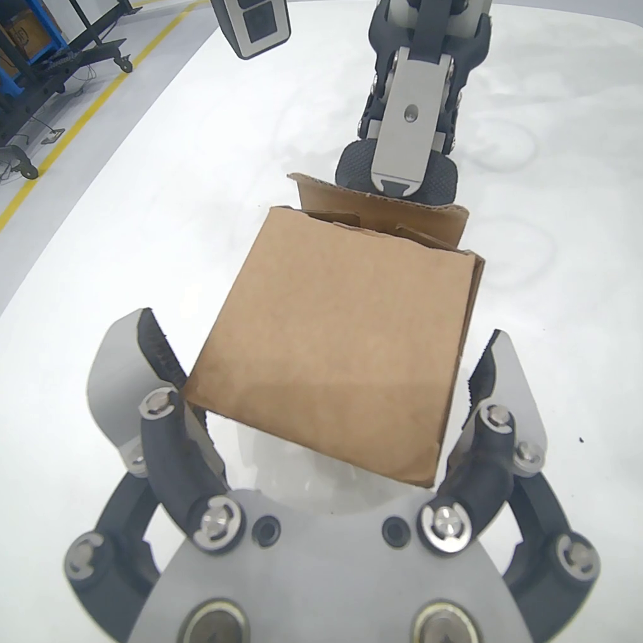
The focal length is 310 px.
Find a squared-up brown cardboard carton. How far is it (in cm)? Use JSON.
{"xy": [335, 344], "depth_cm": 9.8}
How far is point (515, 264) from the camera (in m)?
0.20
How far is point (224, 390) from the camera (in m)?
0.09
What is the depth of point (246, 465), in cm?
16.1
